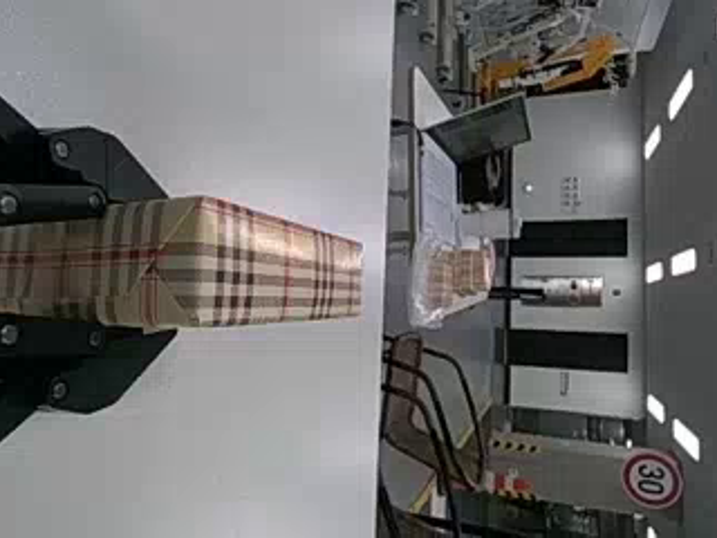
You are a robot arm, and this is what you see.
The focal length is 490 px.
| camera depth of the point at column 225, row 460 (m) | 0.29 |
| the point at column 435, row 101/the point at column 462, row 243 farther from lens | point at column 462, row 243 |
| the point at column 615, row 142 camera depth (m) | 9.59 |
| sensor-to-point at column 218, row 137 distance (m) | 0.29 |
| depth reading for the point at column 496, row 43 (m) | 5.17 |
| distance from the point at column 225, row 460 to the point at column 496, row 43 (m) | 5.72 |
| range to the point at column 697, row 288 (m) | 6.00 |
